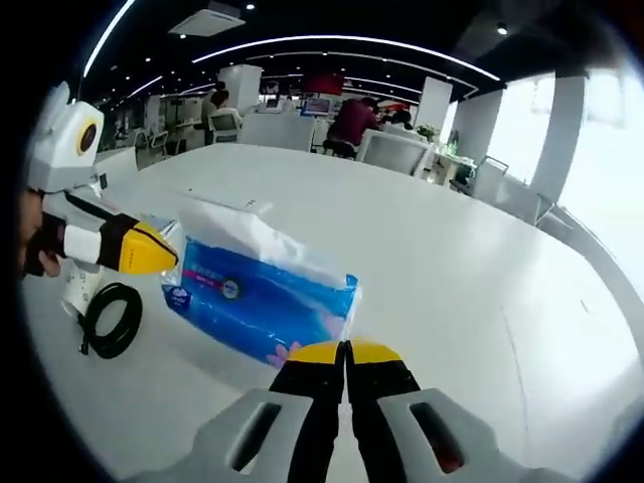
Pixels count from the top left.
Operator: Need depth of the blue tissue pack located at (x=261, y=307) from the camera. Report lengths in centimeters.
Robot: I'd say 14.0 centimeters.
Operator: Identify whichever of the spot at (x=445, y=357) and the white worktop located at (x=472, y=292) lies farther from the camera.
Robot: That would be the white worktop located at (x=472, y=292).
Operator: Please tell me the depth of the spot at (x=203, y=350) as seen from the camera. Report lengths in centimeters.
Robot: 16.0 centimeters or so.
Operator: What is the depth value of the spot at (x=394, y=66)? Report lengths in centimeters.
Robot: Its depth is about 347.0 centimeters.
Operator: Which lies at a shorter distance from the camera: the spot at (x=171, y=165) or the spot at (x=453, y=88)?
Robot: I'd say the spot at (x=171, y=165).
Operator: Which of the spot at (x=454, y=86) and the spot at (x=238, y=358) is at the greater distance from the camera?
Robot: Probably the spot at (x=454, y=86).
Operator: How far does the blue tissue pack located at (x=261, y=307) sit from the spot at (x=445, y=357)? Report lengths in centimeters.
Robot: 20.8 centimeters
